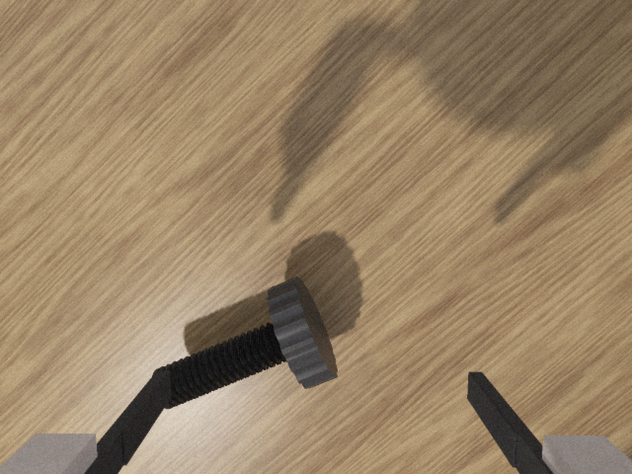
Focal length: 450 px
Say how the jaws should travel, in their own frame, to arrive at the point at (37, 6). Left by 12.9 centimeters; up by 14.4 centimeters; forward by 7.9 centimeters
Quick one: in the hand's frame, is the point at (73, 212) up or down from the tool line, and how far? Up by 4.9 centimeters
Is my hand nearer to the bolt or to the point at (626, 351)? The bolt
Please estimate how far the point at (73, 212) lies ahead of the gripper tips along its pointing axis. 8.1 centimeters
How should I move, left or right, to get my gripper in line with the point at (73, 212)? Left
